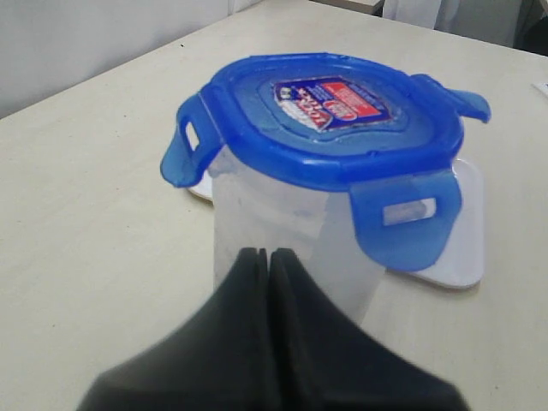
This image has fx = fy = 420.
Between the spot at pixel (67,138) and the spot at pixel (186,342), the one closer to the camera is the spot at pixel (186,342).
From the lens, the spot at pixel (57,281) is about 0.281 m away.
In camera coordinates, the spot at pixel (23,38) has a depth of 0.430 m.
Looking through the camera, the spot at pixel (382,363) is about 0.064 m away.
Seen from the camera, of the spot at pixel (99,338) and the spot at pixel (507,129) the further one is the spot at pixel (507,129).
